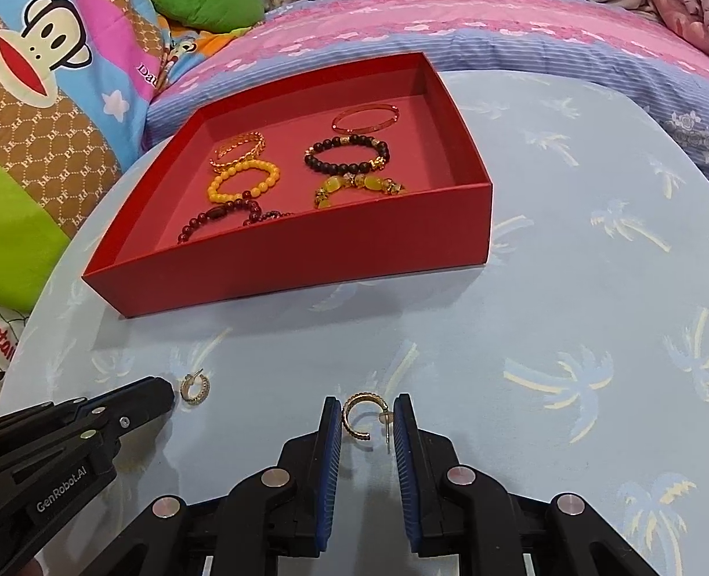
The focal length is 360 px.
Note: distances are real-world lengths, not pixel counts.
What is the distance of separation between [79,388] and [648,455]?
33.6 cm

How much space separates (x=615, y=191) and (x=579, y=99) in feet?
0.55

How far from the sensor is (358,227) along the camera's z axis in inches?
6.20

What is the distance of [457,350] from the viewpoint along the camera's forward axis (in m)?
0.15

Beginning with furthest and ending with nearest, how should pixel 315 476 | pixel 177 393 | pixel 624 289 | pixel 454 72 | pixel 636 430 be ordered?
pixel 454 72, pixel 177 393, pixel 624 289, pixel 636 430, pixel 315 476

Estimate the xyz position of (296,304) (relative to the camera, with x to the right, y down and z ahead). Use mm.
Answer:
(-31, 9, 190)

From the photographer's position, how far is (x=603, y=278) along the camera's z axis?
0.15 meters

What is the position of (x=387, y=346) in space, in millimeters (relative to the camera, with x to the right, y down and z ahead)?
(15, 27, 163)

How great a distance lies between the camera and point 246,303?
200 millimetres

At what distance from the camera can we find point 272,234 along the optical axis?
0.528 ft

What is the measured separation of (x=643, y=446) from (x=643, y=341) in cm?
5.2

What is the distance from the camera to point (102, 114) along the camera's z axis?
385 mm

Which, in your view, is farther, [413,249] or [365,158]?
[365,158]

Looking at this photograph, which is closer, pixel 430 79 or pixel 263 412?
pixel 263 412

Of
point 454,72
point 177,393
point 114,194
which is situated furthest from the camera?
point 114,194

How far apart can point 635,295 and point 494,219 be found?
0.09 metres

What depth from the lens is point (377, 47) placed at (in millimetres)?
391

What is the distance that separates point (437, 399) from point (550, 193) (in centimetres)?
15.2

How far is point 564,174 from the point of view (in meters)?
0.21

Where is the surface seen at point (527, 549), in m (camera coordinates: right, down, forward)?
(0.039, 0.058, 0.058)

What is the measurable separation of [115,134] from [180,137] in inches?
9.33

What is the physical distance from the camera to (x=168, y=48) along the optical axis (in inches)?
23.21

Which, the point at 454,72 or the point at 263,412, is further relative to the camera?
the point at 454,72
